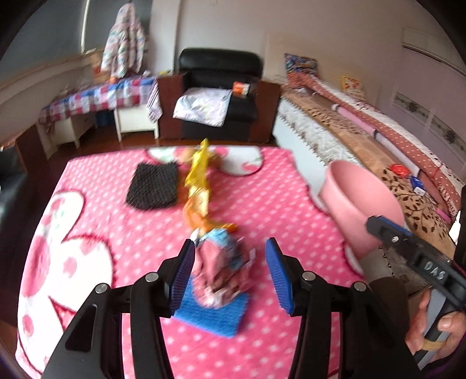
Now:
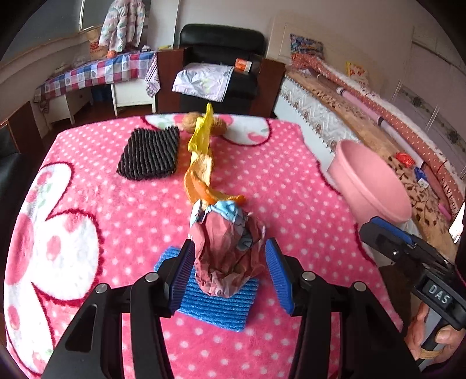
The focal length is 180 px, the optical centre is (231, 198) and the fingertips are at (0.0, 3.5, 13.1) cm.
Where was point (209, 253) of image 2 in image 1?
[205, 273]
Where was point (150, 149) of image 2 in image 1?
[154, 183]
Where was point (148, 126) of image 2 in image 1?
[151, 160]
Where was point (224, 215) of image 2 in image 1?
[218, 240]
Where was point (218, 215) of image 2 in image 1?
[212, 241]
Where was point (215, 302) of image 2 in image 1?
[209, 314]
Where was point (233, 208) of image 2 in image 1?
[225, 235]
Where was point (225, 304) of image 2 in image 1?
[218, 316]
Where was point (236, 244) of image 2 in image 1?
[227, 265]
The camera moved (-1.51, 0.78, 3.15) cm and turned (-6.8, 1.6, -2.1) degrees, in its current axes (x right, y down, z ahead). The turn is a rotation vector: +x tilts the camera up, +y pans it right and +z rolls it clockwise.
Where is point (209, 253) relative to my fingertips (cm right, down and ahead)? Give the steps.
Same point in image 1: (205, 273)
Lens distortion: too large to triangulate
Depth ≈ 13.2 cm
Right of the camera ≈ -1.7 cm
Down from the camera ≈ 4.2 cm
Offset = (right, down, depth) - fingertips = (-1.7, 4.2, 13.2) - (0.0, 3.5, 13.1) = (-1.7, 0.7, 0.1) cm
Between the fingers? yes
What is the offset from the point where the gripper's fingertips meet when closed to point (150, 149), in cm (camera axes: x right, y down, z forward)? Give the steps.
Same point in image 1: (154, 183)
Lens distortion: too large to triangulate
Depth ≈ 22.3 cm
Right of the camera ≈ -11.2 cm
Down from the camera ≈ -6.6 cm
Offset = (right, down, depth) - fingertips = (-11.2, -6.6, 22.3) - (0.0, 3.5, 13.1) = (-11.2, -10.1, 9.2) cm
Between the fingers? no
